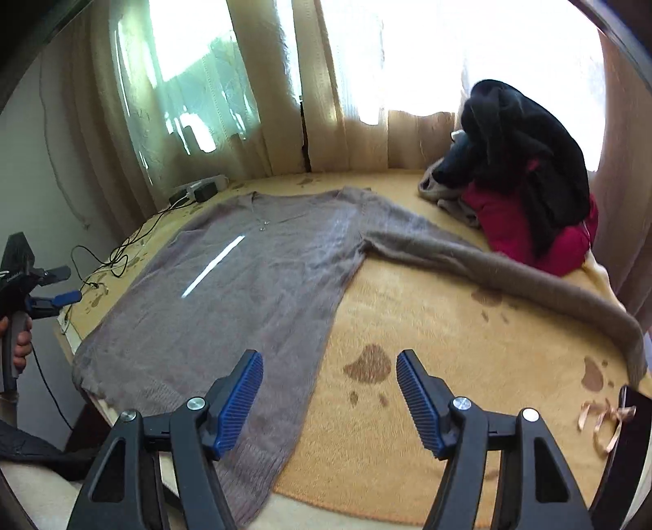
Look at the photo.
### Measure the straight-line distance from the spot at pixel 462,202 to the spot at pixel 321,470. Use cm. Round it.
Roughly 42 cm.

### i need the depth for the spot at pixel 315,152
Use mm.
Roughly 568 mm.

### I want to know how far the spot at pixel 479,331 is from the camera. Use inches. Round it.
Roughly 9 in.

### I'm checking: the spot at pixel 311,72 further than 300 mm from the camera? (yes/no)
Yes.

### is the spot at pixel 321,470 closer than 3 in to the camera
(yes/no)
No.

